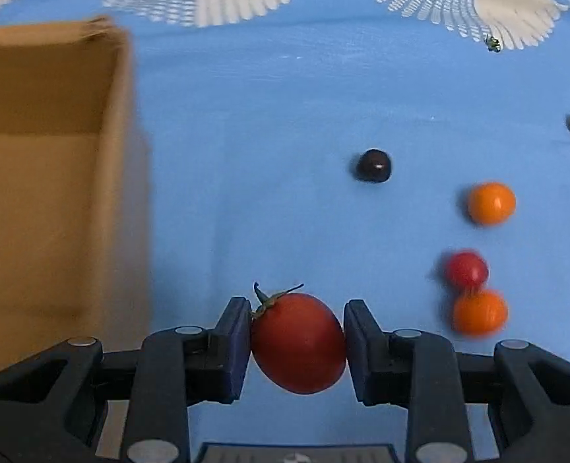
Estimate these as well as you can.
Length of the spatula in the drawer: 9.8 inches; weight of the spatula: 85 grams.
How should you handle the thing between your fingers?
Hold it gently and avoid squeezing hard, so that its skin doesn't split.
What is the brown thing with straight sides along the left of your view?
It looks like an open cardboard box.
What depth would a depth sensor at the camera report for the tomato at (299, 342), in meters?
0.141 m from the camera.
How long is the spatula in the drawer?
The spatula in the drawer is 9.8 inches long.
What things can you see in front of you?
Tomatoes, a dark round fruit, a cardboard box, a blue cloth
What's the depth of the point at (287, 94) in this frame, in meters?
It's roughly 0.394 m from the lens.
From the viewpoint of this shot, is the surface at (565, 185) under 0.7 m away?
yep
What's farther from the viewpoint: the surface at (16, 301) or the surface at (100, 380)?
The surface at (16, 301) is the more distant one.
